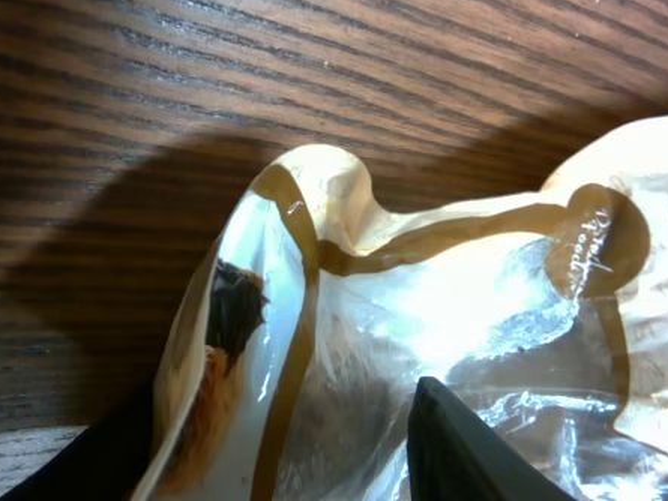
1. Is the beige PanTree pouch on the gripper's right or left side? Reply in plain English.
In this image, the beige PanTree pouch sits on the gripper's right.
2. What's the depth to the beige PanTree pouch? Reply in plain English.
The depth of the beige PanTree pouch is 11.1 cm.
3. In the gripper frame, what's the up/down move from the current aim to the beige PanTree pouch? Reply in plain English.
In the eye-in-hand camera, the up/down gap between the gripper's aim and the beige PanTree pouch is 1.0 cm up.
